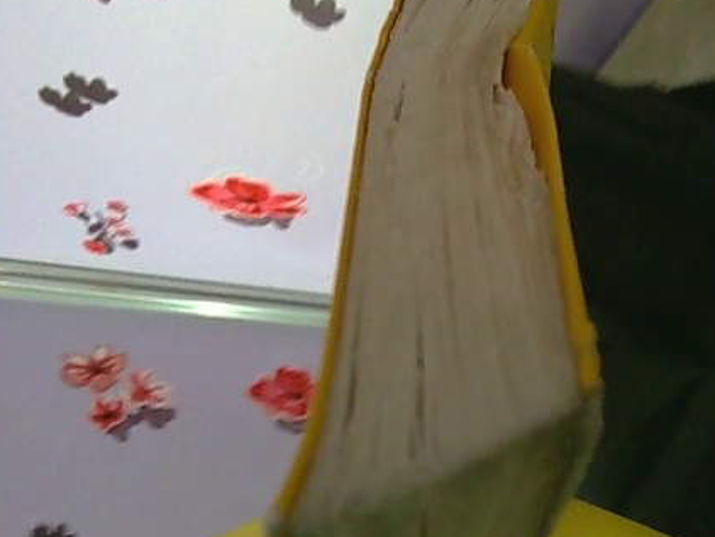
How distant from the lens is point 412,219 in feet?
0.20

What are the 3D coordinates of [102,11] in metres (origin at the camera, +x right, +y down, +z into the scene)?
(-0.190, -0.193, 0.505)

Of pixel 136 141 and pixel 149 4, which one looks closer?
pixel 149 4

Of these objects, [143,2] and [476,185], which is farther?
[143,2]

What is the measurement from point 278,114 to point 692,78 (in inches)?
13.67

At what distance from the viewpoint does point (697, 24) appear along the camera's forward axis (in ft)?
1.28

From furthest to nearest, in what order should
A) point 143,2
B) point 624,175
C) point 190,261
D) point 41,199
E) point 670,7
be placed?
point 190,261 → point 41,199 → point 143,2 → point 670,7 → point 624,175

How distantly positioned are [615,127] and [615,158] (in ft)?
0.05

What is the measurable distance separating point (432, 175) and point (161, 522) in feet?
2.56

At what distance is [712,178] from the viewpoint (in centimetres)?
27.4

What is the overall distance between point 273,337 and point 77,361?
0.23 metres

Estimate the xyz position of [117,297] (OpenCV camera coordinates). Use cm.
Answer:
(-29.4, 3.5, 84.6)

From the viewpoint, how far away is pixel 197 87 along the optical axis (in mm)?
570

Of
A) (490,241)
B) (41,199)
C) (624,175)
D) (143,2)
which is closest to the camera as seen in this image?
(490,241)

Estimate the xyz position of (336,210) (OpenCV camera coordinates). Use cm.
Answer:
(-2.2, -6.3, 72.6)

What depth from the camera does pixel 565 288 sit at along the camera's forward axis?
0.185 feet

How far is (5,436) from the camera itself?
758 mm

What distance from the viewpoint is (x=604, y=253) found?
12.40 inches

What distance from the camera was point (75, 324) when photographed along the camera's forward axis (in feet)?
2.74

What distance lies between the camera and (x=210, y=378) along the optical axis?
843mm

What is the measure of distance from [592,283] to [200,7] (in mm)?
360

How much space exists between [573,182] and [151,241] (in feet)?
1.85

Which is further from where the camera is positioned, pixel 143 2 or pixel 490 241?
pixel 143 2
